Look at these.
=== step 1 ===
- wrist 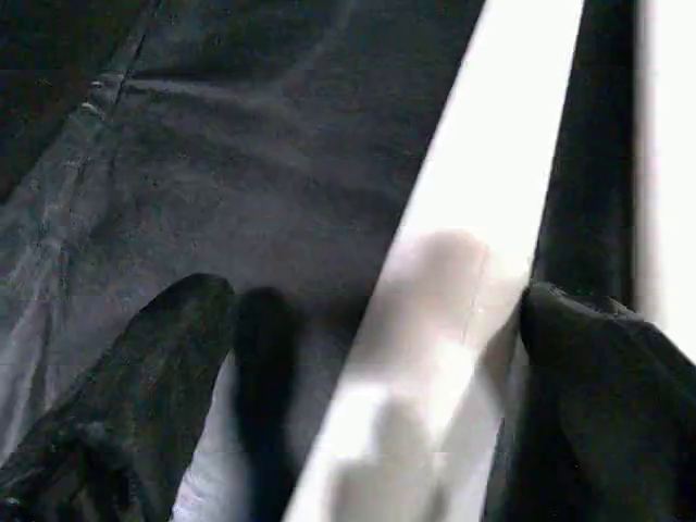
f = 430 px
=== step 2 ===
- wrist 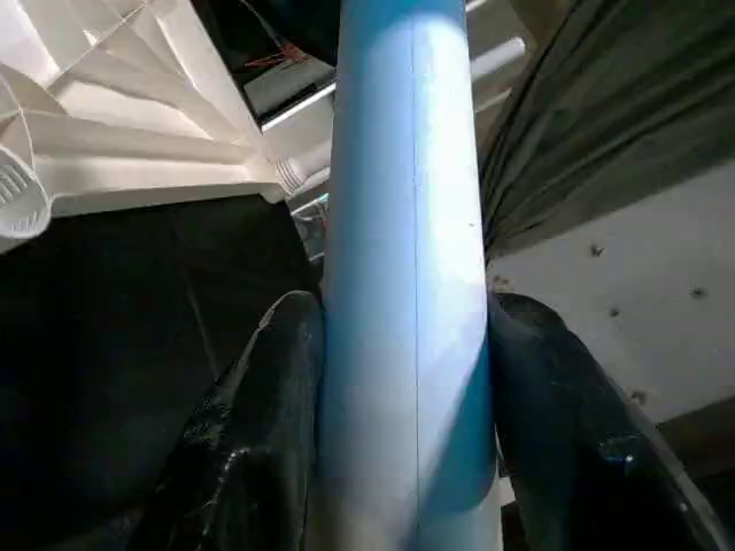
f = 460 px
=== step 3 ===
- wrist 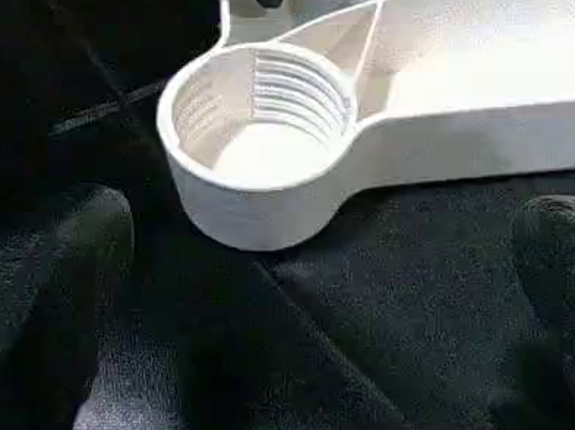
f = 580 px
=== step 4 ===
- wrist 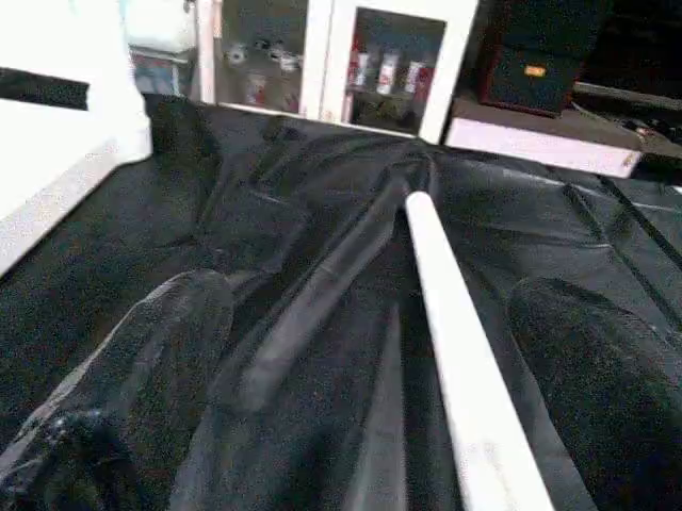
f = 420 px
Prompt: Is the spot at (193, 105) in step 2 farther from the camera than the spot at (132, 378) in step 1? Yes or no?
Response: Yes.

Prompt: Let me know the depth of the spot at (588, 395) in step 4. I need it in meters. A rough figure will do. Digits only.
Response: 0.07

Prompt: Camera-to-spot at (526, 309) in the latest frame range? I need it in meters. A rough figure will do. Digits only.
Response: 0.08

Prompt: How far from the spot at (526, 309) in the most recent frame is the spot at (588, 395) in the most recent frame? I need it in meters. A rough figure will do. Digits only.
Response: 0.02

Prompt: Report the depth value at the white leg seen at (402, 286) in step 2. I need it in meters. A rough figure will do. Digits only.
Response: 0.09

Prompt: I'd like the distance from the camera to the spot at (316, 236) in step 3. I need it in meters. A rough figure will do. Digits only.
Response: 0.17

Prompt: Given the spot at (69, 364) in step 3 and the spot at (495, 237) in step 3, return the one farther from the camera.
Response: spot at (495, 237) in step 3

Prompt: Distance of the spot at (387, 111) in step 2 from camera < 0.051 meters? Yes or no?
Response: No.

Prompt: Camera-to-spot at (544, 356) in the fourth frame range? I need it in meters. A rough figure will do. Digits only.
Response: 0.08

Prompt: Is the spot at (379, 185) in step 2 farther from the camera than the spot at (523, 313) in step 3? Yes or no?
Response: No.

